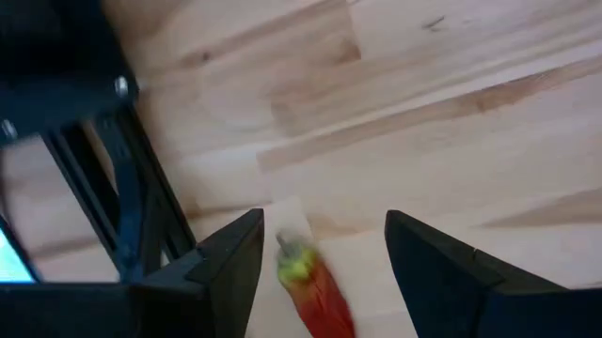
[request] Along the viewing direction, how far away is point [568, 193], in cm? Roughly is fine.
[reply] Around 22 cm.
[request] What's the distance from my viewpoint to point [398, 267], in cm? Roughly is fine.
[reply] It's 10 cm away.
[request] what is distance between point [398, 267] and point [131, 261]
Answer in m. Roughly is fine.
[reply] Around 0.20 m, point to point.
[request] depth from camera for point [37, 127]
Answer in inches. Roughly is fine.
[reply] Depth: 9 in.
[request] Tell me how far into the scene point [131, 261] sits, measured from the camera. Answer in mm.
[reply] Point [131, 261] sits about 215 mm away.
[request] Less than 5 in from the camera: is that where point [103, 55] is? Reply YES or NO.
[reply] NO
